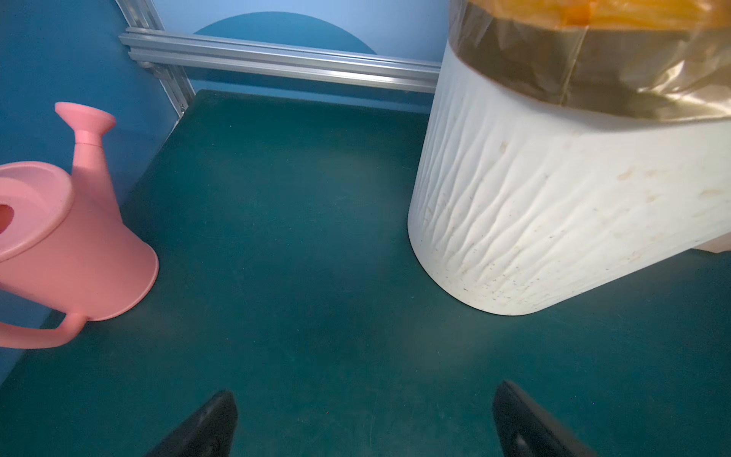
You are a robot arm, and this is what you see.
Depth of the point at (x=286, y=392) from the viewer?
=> 24.8 cm
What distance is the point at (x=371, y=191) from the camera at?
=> 37.3 cm
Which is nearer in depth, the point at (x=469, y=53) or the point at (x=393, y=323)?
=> the point at (x=469, y=53)
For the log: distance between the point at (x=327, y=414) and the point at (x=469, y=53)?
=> 28.3 cm
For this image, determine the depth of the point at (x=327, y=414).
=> 24.1 cm
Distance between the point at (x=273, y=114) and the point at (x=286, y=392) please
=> 40.0 cm
